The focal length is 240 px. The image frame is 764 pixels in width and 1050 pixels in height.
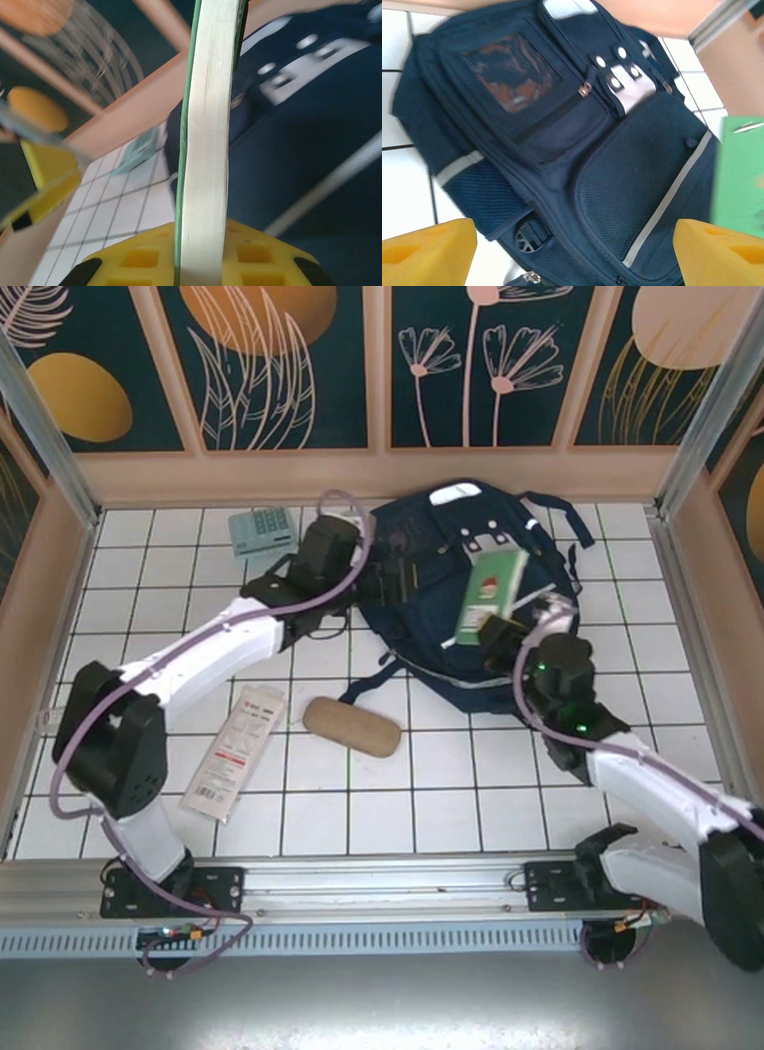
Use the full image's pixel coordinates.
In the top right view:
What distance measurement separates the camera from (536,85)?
249 mm

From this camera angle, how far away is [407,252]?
0.072m

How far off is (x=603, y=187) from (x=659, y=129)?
12.3 centimetres

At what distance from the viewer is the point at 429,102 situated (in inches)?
8.89

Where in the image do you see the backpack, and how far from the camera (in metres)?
(560,136), 0.239 metres

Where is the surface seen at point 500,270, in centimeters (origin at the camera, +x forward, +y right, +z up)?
(24.3, -7.4, -13.1)

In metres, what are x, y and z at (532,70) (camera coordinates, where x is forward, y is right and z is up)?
(0.255, -0.042, 0.079)

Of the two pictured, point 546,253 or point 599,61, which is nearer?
point 546,253

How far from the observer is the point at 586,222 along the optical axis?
220mm

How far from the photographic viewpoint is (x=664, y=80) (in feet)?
1.235

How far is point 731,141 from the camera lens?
0.172 m

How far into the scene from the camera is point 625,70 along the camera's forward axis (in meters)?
0.332

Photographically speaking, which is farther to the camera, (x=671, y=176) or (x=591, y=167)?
(x=671, y=176)

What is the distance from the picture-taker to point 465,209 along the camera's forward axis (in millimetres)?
226

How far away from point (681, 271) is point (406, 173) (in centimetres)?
26.7

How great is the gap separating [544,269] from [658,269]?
0.119 metres

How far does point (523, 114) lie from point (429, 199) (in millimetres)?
134

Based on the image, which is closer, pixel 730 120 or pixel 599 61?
pixel 730 120
